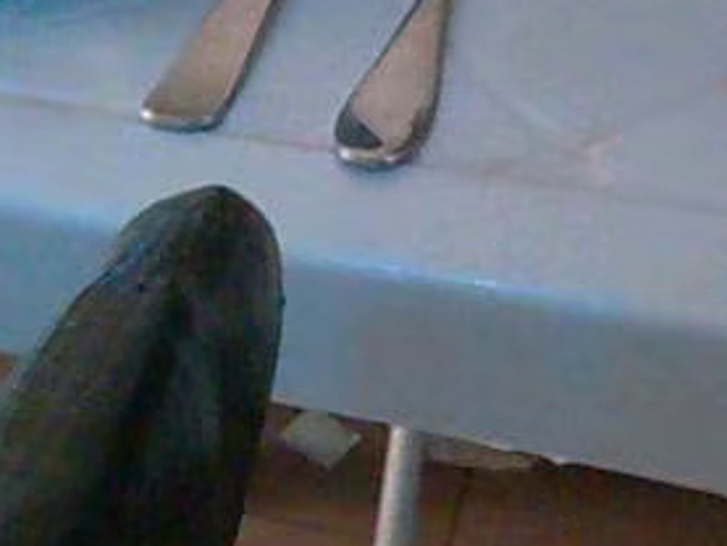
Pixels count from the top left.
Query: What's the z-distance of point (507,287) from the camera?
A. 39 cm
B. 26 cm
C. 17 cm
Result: C
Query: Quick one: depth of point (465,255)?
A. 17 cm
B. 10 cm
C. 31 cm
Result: A
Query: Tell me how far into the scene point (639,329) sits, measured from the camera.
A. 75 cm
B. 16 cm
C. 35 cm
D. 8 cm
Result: B
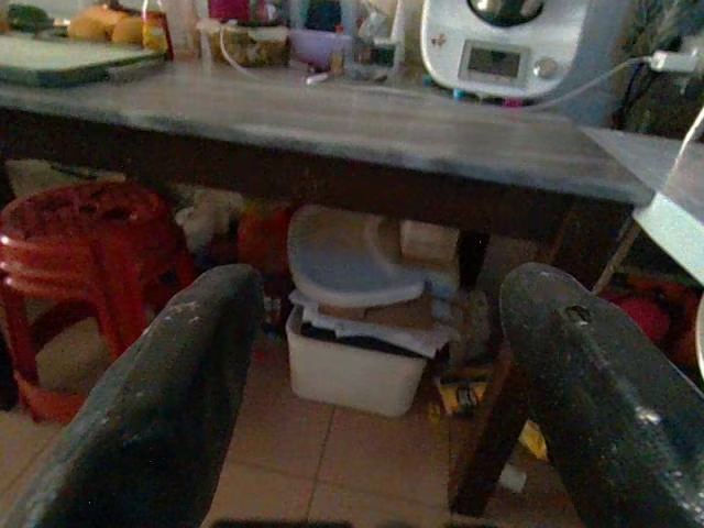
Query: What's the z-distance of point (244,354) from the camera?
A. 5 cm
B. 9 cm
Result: B
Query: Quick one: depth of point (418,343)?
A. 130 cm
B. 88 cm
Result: B
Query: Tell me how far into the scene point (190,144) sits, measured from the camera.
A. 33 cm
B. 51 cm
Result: B
